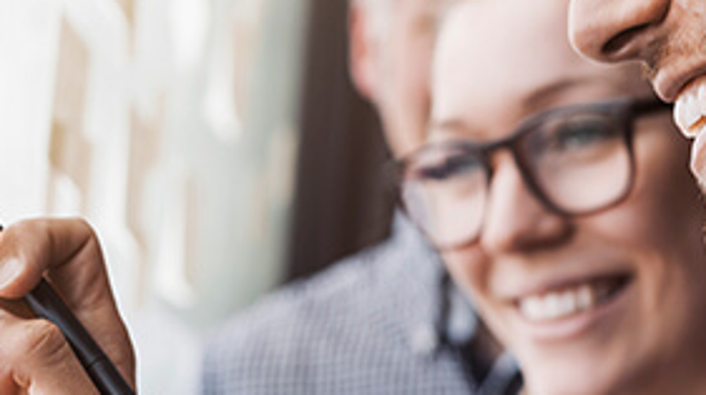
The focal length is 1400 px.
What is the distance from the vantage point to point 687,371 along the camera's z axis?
134 cm

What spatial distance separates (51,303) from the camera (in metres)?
0.80

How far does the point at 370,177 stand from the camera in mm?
3002

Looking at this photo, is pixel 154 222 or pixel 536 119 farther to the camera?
pixel 154 222

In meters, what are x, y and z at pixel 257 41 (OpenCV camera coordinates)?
(-0.16, -0.26, 2.36)

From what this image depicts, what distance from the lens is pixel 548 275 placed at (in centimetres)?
135

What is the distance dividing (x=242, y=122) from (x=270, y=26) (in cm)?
29

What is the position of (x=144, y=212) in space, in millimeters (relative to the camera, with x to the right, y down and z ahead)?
(-236, 17, 1581)

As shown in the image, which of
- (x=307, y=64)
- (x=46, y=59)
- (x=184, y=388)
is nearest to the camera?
(x=46, y=59)

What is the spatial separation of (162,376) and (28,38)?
90cm

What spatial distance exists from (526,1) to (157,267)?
0.63 meters

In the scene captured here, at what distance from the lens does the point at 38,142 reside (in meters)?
1.10

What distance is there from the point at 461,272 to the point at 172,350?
0.68 m

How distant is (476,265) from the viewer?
1.44 meters

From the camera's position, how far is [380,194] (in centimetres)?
296

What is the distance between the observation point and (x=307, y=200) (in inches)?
113

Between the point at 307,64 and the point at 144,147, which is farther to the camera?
the point at 307,64

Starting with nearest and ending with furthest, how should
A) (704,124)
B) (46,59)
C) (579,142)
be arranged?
(704,124), (46,59), (579,142)

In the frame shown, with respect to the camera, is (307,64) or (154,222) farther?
(307,64)

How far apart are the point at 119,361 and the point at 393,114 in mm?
1134

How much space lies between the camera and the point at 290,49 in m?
2.70

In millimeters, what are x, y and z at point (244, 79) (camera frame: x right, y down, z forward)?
(-171, -186, 2224)

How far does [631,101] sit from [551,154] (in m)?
0.09
